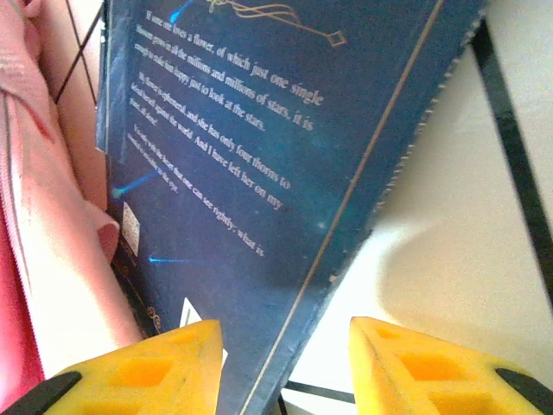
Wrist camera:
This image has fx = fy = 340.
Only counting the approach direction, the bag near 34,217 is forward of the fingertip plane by 6.8cm.
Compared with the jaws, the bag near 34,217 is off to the left.
